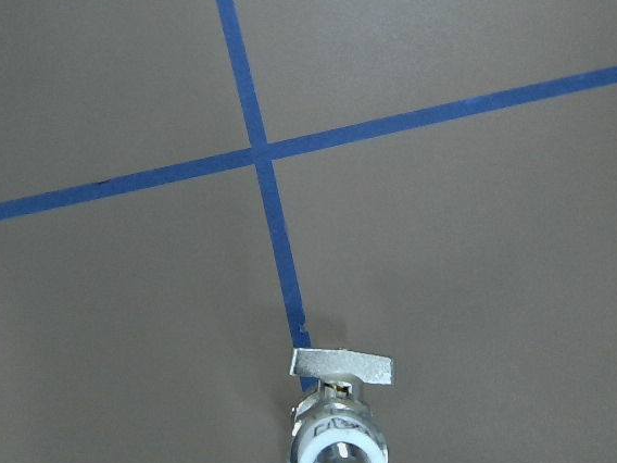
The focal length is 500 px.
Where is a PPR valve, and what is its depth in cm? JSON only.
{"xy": [339, 441], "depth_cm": 18.4}
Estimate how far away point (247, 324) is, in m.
0.282
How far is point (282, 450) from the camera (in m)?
0.277
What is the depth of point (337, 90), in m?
0.293
